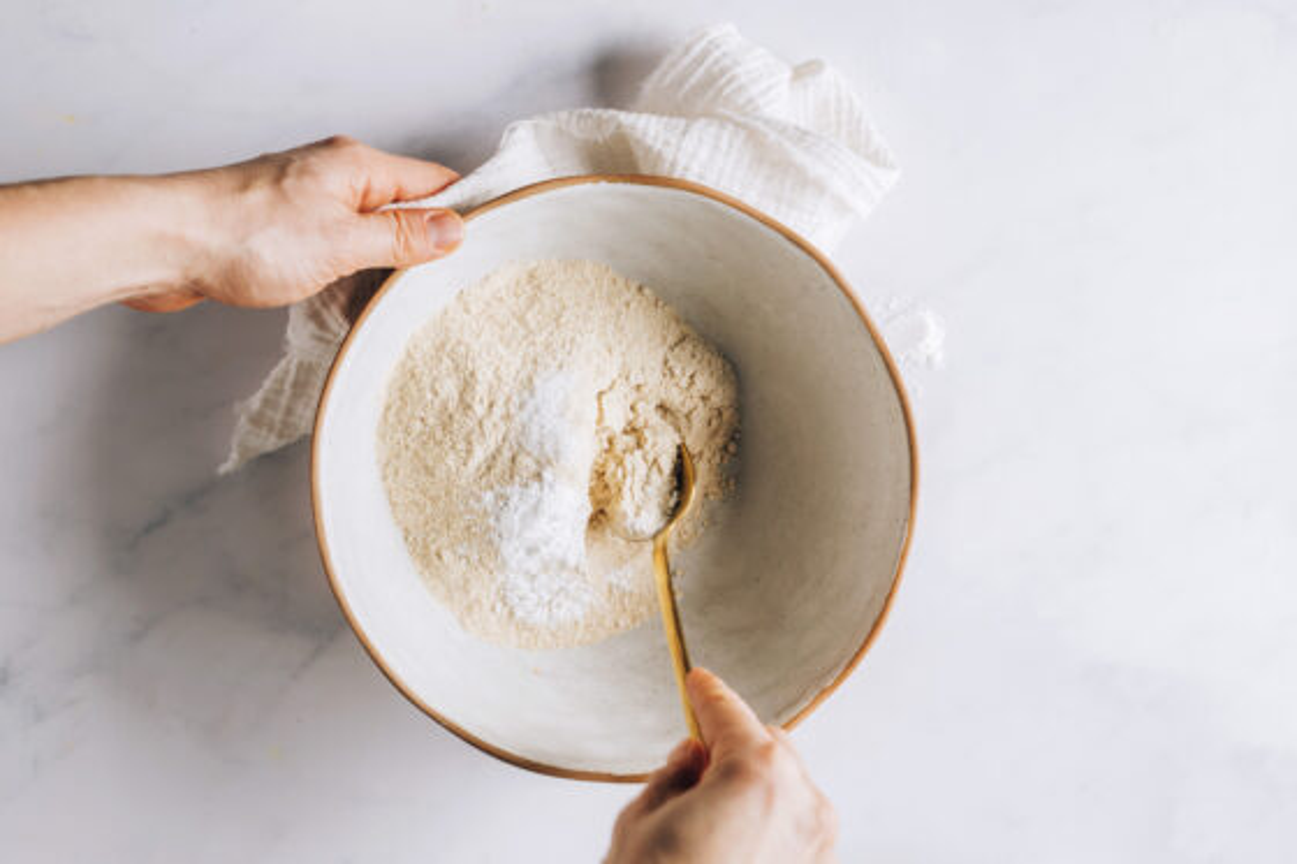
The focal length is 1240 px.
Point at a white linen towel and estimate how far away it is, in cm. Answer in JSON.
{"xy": [665, 137], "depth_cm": 56.7}
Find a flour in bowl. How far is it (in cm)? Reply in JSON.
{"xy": [550, 448], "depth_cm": 56.7}
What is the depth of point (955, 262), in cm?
64.0
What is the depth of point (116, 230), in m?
0.542
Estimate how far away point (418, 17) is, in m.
0.611
